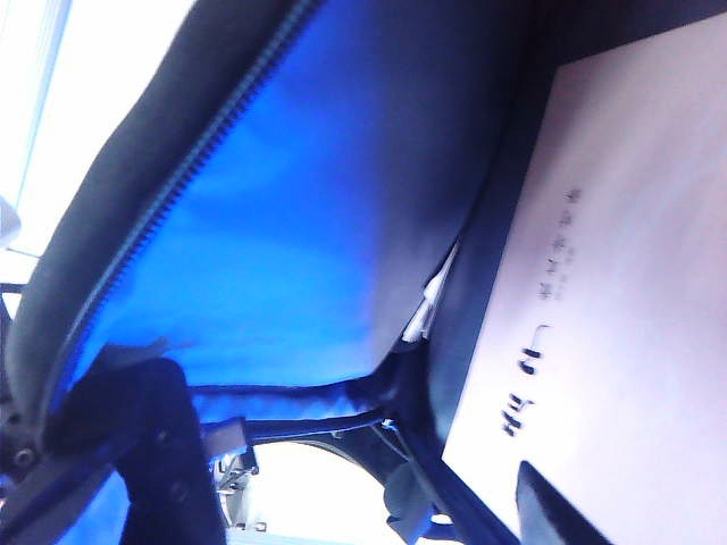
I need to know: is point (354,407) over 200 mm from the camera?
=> Yes
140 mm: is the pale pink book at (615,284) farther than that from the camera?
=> Yes
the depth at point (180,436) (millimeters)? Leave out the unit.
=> 149
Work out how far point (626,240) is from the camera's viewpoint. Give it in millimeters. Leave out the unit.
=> 191
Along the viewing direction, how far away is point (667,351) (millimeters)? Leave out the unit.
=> 169
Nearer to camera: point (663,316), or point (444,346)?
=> point (663,316)
